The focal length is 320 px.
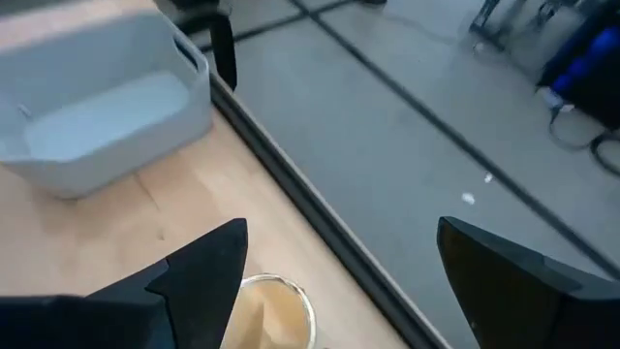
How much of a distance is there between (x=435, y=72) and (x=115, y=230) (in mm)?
1879

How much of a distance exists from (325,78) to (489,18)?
1.356 metres

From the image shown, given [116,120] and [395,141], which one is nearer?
[116,120]

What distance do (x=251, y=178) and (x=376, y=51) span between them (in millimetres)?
1739

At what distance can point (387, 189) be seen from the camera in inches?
52.92

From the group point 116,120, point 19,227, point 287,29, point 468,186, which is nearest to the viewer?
point 19,227

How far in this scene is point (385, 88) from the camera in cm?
168.8

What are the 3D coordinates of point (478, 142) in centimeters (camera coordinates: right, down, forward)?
(82.5, -16.1, 155.2)

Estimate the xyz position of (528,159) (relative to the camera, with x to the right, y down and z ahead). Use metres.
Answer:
(1.063, -0.078, 1.529)

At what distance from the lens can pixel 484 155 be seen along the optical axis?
1.510 m

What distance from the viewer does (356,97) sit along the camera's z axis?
5.340 ft

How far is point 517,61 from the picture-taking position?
1951mm

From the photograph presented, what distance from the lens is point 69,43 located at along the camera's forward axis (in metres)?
0.324

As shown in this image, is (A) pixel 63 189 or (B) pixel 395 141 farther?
(B) pixel 395 141

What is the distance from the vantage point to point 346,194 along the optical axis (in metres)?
1.310

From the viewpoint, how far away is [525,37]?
2.108 meters

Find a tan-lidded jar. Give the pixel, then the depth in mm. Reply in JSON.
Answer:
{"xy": [274, 309], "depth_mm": 179}

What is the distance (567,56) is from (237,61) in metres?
1.786
